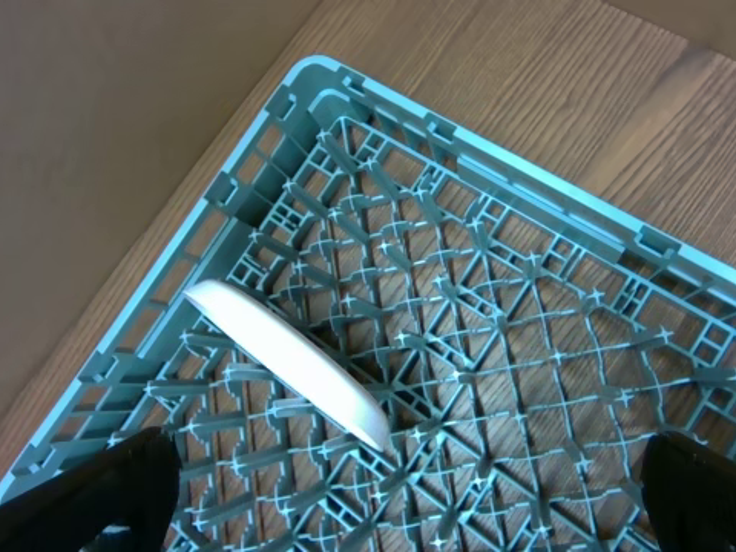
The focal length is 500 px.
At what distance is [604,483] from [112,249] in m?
0.55

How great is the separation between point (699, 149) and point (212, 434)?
1.764 ft

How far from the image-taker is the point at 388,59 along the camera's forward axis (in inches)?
21.38

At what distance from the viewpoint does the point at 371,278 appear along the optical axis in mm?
492

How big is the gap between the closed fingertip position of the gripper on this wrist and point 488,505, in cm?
37.0

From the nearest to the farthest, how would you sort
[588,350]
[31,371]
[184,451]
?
[588,350] < [184,451] < [31,371]

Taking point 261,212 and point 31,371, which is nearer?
point 261,212

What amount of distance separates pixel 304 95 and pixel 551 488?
40.9cm

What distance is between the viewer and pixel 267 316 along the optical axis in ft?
1.11

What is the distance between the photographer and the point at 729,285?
311 millimetres

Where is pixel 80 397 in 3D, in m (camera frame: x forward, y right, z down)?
(0.467, -0.256, 0.109)

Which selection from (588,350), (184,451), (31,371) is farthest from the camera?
(31,371)

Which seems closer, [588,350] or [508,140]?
[588,350]

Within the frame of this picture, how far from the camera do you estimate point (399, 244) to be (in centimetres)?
49.1

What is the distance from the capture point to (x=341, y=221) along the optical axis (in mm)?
503

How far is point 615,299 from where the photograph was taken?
1.349 feet

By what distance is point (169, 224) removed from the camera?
0.59 metres

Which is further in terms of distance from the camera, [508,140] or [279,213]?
[279,213]

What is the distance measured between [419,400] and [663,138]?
33.3cm

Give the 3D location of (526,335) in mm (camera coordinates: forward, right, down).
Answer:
(438, 143, 53)

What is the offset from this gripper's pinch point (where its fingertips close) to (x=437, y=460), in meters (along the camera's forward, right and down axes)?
(0.341, 0.054, 0.129)

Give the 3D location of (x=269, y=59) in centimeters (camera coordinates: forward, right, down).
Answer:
(58.2, -11.2, -25.0)

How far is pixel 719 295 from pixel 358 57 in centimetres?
42.8

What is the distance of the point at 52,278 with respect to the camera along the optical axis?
53.8 centimetres

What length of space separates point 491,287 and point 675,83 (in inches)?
10.34

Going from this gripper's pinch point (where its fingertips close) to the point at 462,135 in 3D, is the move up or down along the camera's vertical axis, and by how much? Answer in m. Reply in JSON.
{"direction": "up", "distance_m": 0.145}

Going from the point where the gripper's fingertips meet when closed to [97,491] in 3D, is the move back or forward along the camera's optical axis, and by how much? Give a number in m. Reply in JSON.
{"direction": "back", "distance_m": 0.020}
